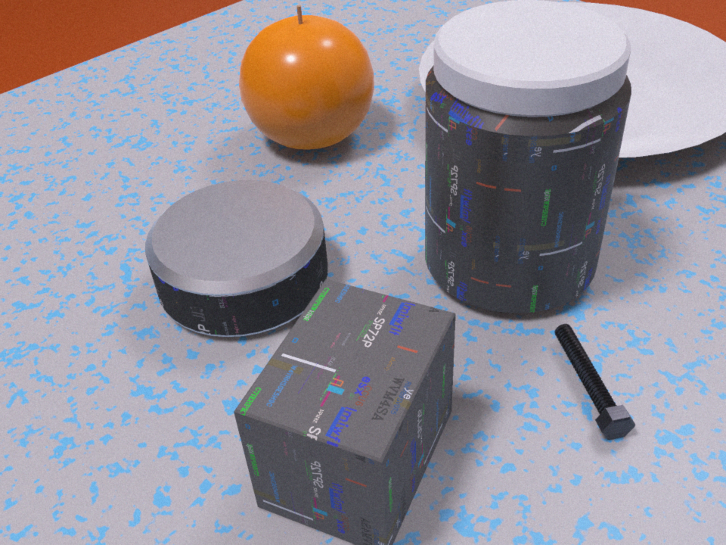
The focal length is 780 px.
The can at (237,257) lies at roughly 0.352 metres from the camera.
The bolt at (595,387) lies at roughly 0.319 metres from the camera.
The range from the camera to the box at (349,412) is 0.253 metres.
In camera coordinates, the spot at (407,40) has a depth of 0.589 metres.
The jar at (522,151) and the spot at (93,327) differ in depth, and the closer of them is the jar at (522,151).
